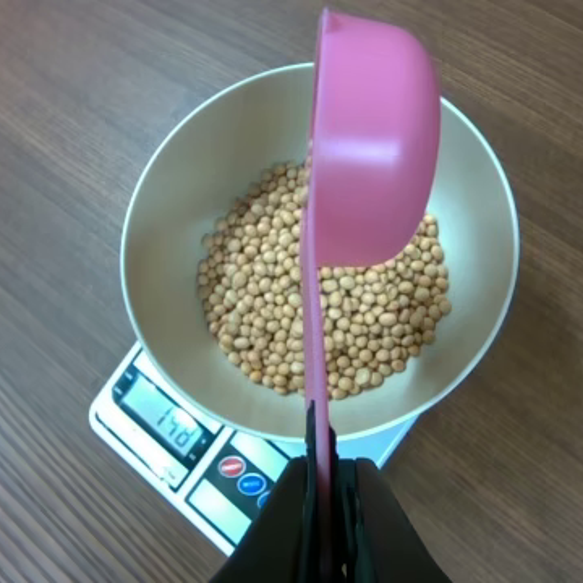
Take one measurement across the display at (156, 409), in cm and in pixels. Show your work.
True size ≈ 5.0 cm
Edges: (131, 385), (193, 445)
Size in the image = √((193 - 131)² + (445 - 385)²) = 86 px
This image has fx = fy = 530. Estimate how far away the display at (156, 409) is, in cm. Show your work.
Depth = focal length × true size / size in the image = 530 × 5.0 / 86 = 30.8 cm
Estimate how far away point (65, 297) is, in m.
0.34
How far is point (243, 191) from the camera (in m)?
0.29
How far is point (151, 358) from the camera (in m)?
0.21
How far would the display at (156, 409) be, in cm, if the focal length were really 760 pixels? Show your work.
Depth = focal length × true size / size in the image = 760 × 5.0 / 86 = 44.2 cm
